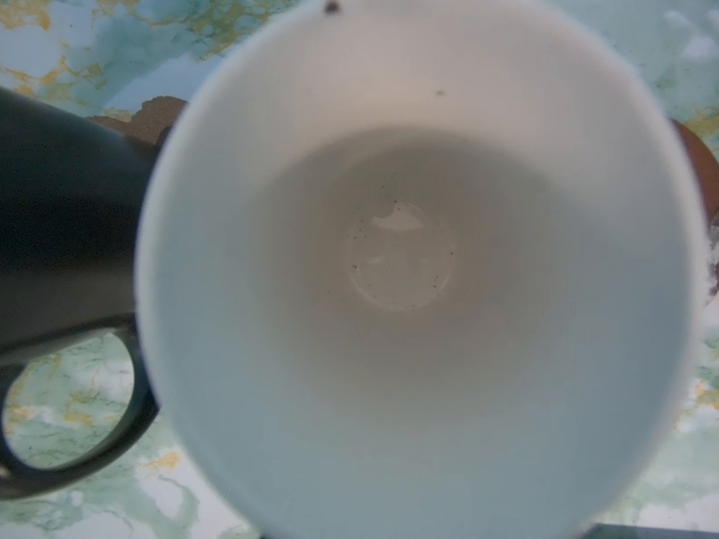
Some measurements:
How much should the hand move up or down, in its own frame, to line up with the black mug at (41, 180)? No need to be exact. 7 cm up
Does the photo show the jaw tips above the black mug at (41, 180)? no
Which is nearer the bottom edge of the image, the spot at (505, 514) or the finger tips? the spot at (505, 514)
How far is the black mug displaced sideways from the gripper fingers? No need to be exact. 8 cm left
